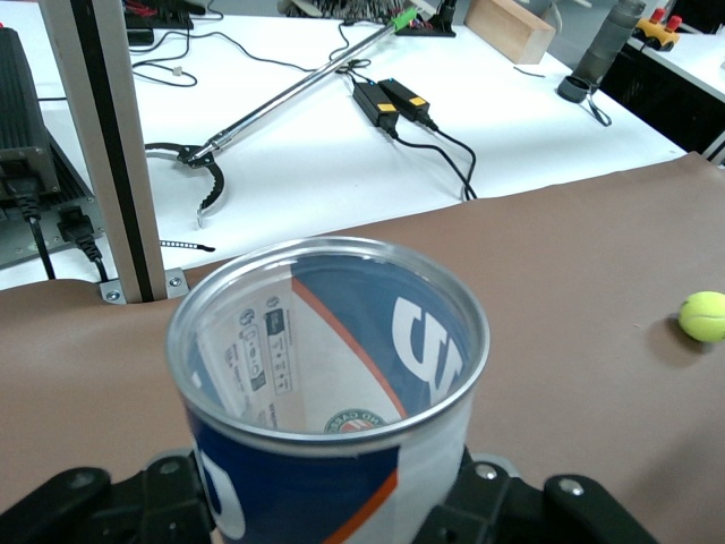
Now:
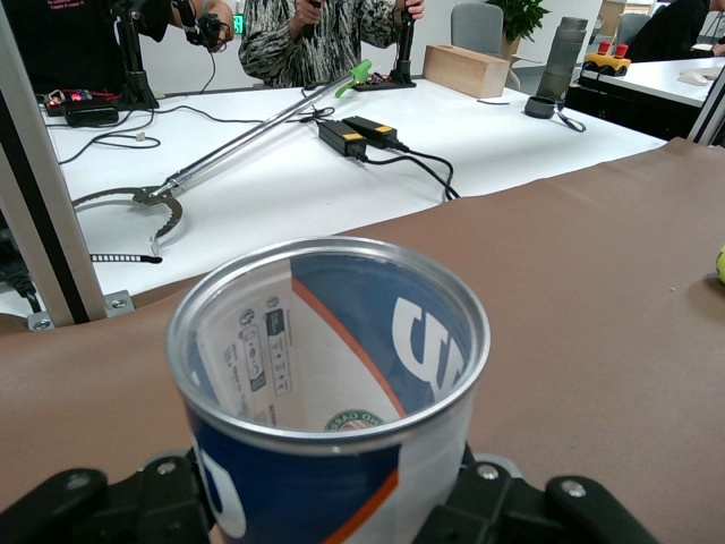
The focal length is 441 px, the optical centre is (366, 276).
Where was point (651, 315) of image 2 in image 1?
[612, 349]
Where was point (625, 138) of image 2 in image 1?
[646, 141]
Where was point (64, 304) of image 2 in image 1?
[135, 284]
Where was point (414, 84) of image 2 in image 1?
[453, 33]
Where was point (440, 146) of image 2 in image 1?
[467, 127]
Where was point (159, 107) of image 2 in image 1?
[193, 28]
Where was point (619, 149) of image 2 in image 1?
[636, 155]
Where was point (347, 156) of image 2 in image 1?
[378, 127]
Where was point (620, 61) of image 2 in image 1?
[669, 36]
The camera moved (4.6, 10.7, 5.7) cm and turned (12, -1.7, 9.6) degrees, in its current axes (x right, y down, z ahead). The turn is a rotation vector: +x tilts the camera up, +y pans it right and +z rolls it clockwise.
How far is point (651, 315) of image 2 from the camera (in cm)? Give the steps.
In image 1: (612, 349)
Lens distortion: small
Corrected for the turn = (612, 349) rotated by (-12, 1.7, -9.6) degrees = (660, 403)
Disparity in y = 403 - 315 = 88 px
Pixels from centre = 403 - 276 = 127 px
Depth = (focal length · move down - pixels from centre · move ahead) / disparity = (441 · 10.7 - 127 · 5.7) / 88 = (4718.7 - 723.9) / 88 = 3994.8 / 88 = 45.4 cm
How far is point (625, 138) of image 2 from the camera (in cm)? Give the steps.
In image 1: (646, 141)
Lens distortion: small
Corrected for the turn = (646, 141) rotated by (-12, 1.7, -9.6) degrees = (632, 192)
Disparity in y = 192 - 138 = 54 px
Pixels from centre = 192 - 276 = -84 px
Depth = (focal length · move down - pixels from centre · move ahead) / disparity = (441 · 10.7 - (-84) · 5.7) / 54 = (4718.7 - (-478.8)) / 54 = 5197.5 / 54 = 96.2 cm
